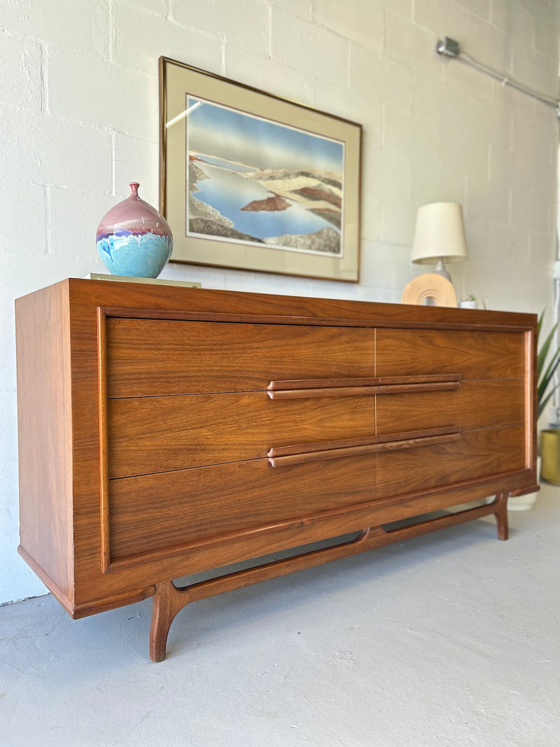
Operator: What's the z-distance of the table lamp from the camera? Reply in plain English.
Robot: The depth of the table lamp is 10.0ft.
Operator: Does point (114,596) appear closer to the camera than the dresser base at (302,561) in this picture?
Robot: Yes
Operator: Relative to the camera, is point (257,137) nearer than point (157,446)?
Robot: No
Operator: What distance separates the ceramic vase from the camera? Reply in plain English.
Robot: In this image, the depth of the ceramic vase is roughly 6.4ft.
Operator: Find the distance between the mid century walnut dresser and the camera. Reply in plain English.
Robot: Looking through the camera, the mid century walnut dresser is about 6.5ft away.
